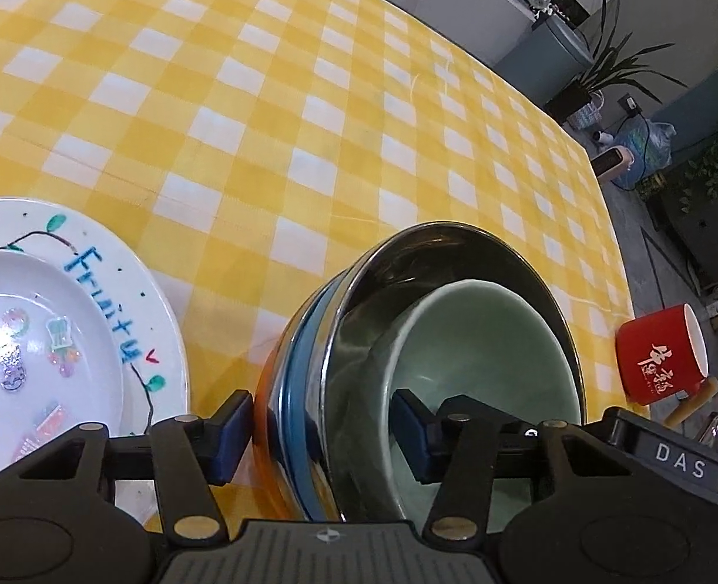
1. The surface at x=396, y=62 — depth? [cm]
approximately 37.1 centimetres
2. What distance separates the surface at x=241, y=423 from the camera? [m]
approximately 0.122 metres
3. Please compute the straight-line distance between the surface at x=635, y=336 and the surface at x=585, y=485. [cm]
approximately 39.3 centimetres
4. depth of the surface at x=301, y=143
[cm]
approximately 25.9 centimetres
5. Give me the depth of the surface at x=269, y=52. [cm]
approximately 27.9 centimetres
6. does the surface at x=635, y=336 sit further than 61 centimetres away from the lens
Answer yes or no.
no
